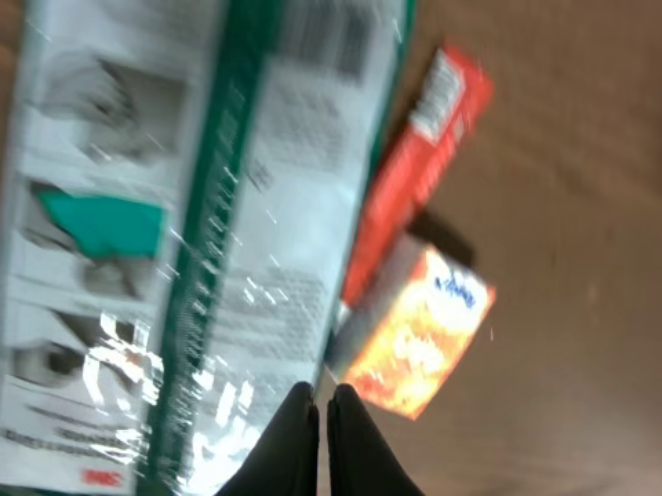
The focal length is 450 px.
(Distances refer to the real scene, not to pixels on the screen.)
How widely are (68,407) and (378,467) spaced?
0.546 feet

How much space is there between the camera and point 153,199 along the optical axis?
0.167 m

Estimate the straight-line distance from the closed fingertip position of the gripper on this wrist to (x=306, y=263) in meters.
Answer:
0.096

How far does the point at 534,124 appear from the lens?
228mm

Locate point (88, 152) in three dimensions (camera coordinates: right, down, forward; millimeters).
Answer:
(-87, -35, 158)

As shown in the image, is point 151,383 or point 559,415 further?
point 559,415

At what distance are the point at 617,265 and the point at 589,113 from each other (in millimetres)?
91

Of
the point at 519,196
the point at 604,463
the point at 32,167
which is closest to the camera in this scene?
the point at 32,167

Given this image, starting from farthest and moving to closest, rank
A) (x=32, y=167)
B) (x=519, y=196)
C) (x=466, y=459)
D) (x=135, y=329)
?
(x=466, y=459) → (x=519, y=196) → (x=135, y=329) → (x=32, y=167)

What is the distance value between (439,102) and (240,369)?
145 mm

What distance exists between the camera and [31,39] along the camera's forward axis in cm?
15.1

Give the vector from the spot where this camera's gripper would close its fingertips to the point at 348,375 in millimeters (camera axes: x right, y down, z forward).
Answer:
(11, 21, 98)

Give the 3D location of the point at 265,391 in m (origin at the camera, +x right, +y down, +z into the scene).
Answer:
(-0.029, 0.063, 0.195)

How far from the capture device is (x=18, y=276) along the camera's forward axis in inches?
6.40

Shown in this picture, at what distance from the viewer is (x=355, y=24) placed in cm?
17.3

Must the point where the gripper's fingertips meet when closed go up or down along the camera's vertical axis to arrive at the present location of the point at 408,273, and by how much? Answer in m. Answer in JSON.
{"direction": "up", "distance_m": 0.023}

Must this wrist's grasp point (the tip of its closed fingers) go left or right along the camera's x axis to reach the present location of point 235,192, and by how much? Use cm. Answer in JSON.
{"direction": "left", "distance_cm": 3.4}

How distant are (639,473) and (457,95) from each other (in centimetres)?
29.7

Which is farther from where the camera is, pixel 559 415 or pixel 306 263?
pixel 559 415

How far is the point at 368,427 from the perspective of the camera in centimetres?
7.2

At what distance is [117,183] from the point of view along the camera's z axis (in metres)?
0.163

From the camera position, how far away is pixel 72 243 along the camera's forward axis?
0.163 m

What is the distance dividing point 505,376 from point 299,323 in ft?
0.455

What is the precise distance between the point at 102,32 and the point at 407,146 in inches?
4.96

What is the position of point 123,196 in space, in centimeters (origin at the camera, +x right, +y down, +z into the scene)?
(-7.7, -1.9, 16.4)

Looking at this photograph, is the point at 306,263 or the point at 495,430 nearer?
the point at 306,263

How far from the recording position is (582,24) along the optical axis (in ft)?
0.730
